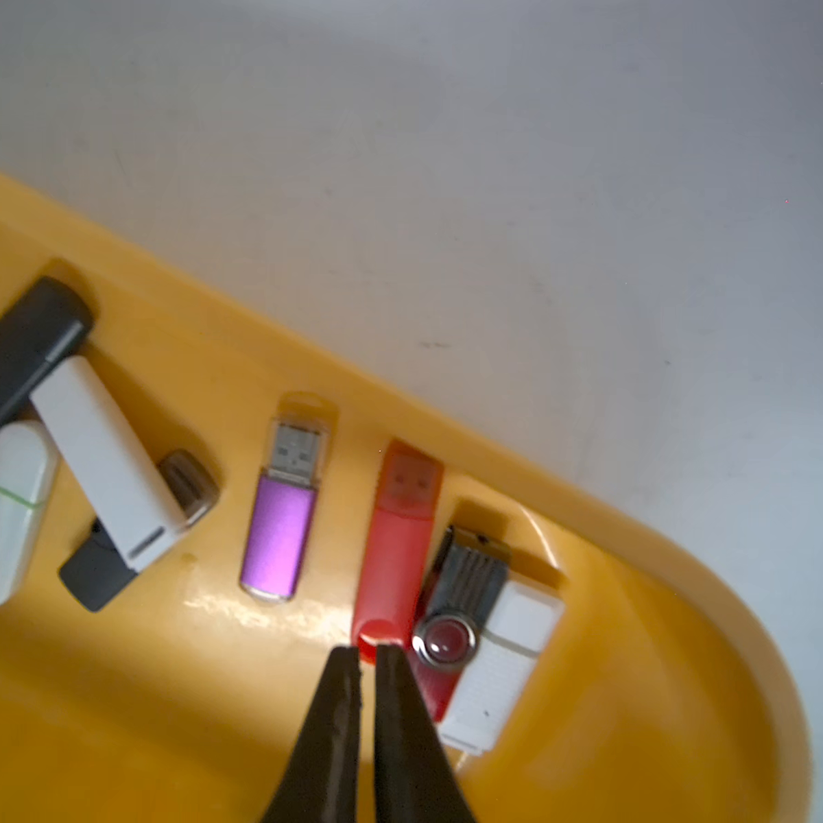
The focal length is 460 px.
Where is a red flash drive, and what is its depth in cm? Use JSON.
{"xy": [396, 542], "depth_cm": 12.9}
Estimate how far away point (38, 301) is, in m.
0.124
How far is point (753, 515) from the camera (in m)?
0.130
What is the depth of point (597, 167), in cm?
11.7
